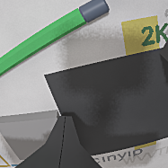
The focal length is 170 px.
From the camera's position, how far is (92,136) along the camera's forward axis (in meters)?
0.149

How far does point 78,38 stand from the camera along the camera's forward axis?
0.100 metres

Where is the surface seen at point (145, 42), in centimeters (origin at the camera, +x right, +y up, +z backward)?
(3.9, 2.6, -10.3)

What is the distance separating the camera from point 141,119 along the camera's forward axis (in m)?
0.140

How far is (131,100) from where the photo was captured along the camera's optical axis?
128mm

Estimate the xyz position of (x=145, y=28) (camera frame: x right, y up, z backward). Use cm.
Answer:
(3.8, 3.4, -9.8)

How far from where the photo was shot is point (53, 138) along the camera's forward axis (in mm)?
99

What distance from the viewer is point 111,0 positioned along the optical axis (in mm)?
88

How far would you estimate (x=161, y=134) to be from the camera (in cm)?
15.4

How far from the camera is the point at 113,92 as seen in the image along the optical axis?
0.123 meters

